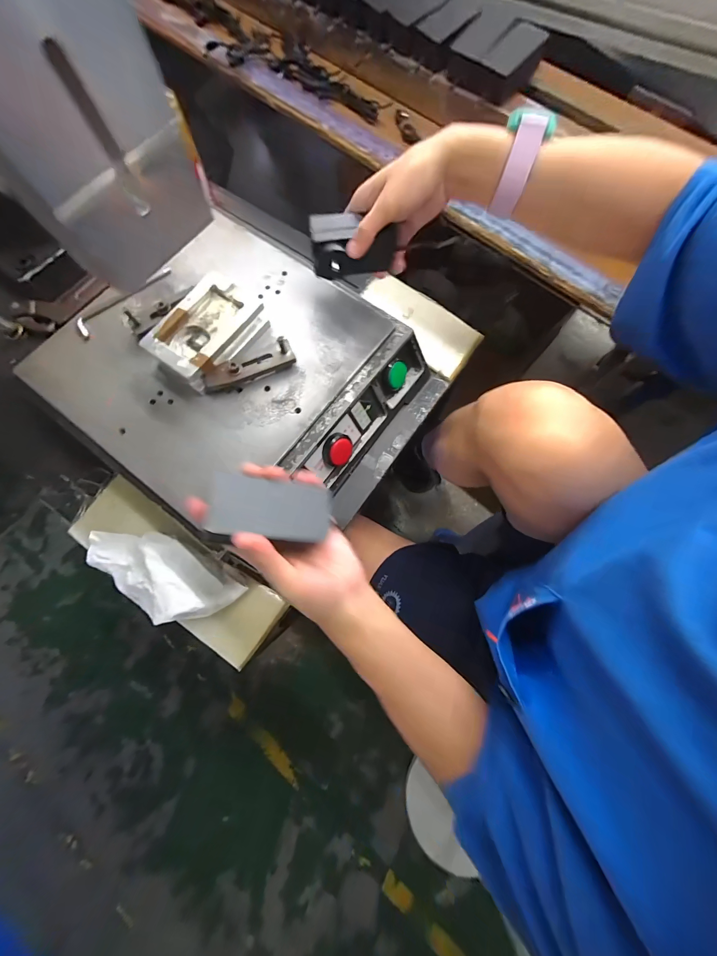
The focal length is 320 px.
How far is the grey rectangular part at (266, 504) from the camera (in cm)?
25.0
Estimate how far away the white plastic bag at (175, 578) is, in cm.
39.8
